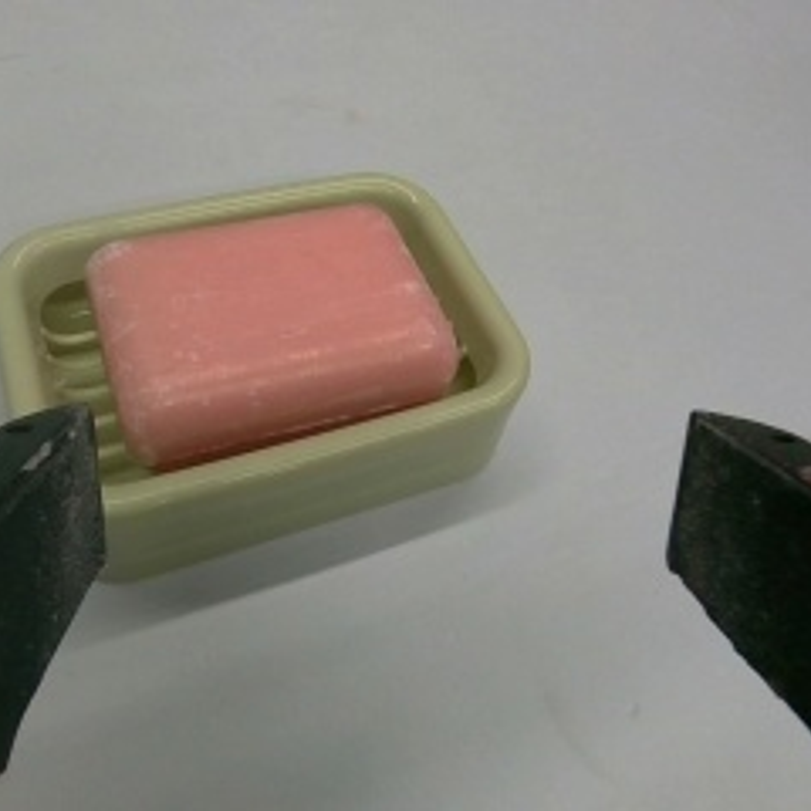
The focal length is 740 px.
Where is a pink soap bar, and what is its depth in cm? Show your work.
Location: (272, 332)
Edges: (105, 366), (425, 280)
Apparent span = sqrt((425 - 105)**2 + (366 - 280)**2) = 331 px
Actual span ~ 7.5 cm
Distance = focal length * actual span / apparent span = 740 * 7.5 / 331 = 16.8 cm
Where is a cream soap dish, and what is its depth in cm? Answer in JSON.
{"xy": [275, 484], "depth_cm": 16.0}
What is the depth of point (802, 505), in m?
0.075
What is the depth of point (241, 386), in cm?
15.4
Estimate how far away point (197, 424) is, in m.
0.152
